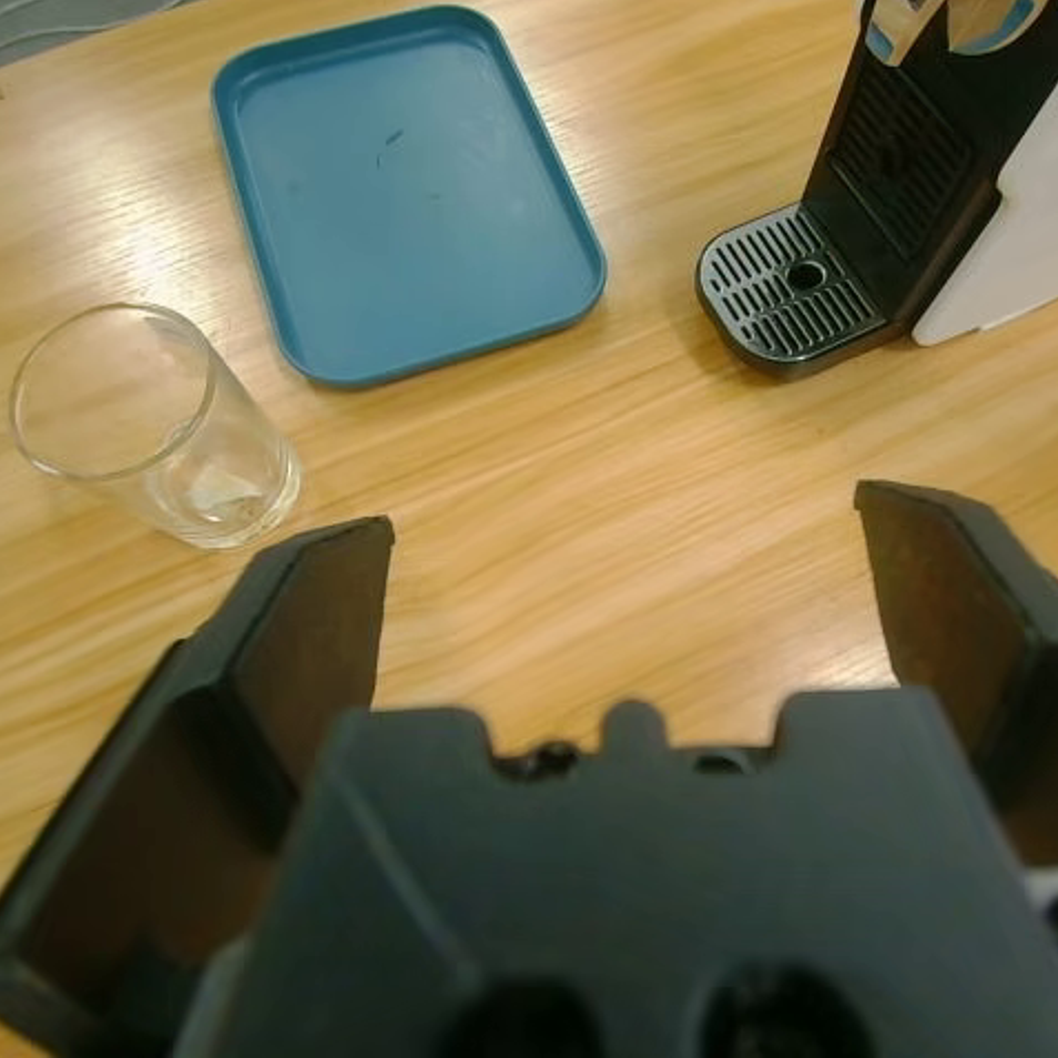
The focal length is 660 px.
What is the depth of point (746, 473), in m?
0.325
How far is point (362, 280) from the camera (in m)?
0.346
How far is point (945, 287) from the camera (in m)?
0.304
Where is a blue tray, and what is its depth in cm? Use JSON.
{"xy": [404, 180], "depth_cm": 36.6}
